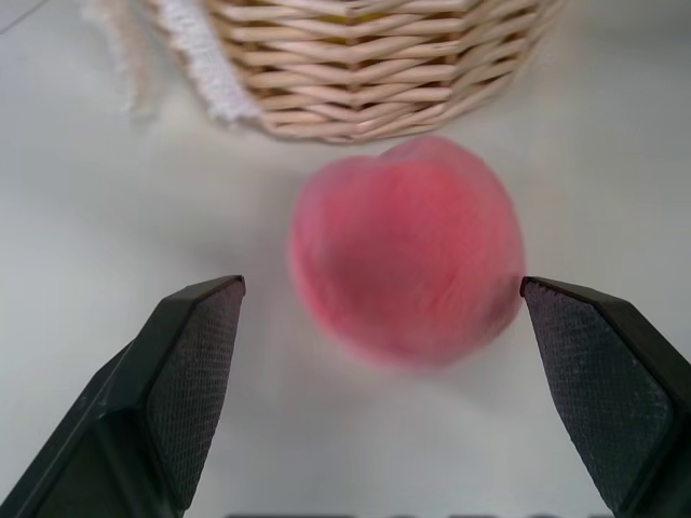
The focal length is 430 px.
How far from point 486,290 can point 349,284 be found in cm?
3.4

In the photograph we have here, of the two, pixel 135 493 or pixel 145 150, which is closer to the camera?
pixel 135 493

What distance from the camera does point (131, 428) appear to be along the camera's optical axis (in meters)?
0.058

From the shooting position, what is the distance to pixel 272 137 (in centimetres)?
18.7

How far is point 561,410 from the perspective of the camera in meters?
0.084

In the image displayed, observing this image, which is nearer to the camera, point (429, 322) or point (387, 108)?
point (429, 322)

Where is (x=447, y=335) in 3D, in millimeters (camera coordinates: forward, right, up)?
(104, 25, -18)

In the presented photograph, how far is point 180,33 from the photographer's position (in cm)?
15.3

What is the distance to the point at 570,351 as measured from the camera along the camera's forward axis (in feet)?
0.271

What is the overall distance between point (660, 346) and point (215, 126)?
0.589 feet

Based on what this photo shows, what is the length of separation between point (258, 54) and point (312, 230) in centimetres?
8.1

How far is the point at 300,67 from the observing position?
154mm

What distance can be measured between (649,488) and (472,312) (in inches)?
1.93

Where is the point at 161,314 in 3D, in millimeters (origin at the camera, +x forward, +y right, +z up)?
(74, -32, -9)

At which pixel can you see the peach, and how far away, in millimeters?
[408, 248], 98 millimeters

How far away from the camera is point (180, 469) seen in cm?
6.7

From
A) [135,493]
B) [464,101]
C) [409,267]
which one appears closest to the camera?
[135,493]

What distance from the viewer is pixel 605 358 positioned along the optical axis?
7.2 cm
